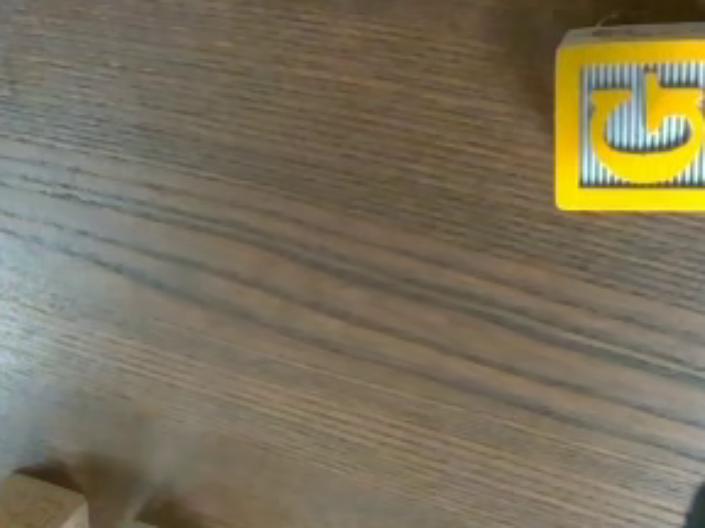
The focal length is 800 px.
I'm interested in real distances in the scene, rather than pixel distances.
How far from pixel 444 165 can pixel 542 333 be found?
0.153 feet

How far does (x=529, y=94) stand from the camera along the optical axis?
17.0 cm

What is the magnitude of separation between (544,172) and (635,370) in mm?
52

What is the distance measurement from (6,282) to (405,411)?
12.4cm

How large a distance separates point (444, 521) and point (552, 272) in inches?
3.11

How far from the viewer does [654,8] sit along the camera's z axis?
0.513 ft

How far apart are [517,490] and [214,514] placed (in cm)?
9.3

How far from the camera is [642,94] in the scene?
13.5cm

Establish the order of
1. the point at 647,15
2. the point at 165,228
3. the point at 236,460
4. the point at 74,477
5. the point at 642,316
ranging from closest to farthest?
the point at 647,15, the point at 642,316, the point at 165,228, the point at 236,460, the point at 74,477

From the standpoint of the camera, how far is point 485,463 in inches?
8.20

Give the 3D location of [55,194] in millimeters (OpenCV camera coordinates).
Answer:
(-82, -19, 219)

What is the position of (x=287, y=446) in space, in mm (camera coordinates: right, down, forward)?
(-18, 51, 226)

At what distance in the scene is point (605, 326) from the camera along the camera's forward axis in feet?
0.61

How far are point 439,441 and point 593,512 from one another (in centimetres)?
4.2

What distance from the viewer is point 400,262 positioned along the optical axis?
0.19m

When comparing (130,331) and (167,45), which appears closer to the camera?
(167,45)

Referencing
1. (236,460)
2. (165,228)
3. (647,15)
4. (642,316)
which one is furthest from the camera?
(236,460)

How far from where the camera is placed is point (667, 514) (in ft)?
0.65

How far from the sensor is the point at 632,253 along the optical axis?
176mm

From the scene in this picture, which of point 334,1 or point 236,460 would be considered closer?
point 334,1

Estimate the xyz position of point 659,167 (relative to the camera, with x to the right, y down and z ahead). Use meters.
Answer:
(0.054, -0.017, 0.138)

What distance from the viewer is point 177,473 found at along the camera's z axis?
242mm
